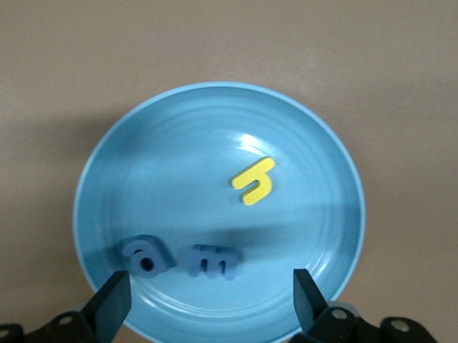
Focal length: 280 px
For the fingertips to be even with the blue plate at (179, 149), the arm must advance 4.1 centimetres.
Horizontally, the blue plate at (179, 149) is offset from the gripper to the left.
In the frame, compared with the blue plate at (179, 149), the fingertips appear lower.
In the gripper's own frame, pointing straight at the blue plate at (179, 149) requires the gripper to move up.
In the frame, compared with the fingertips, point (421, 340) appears lower.
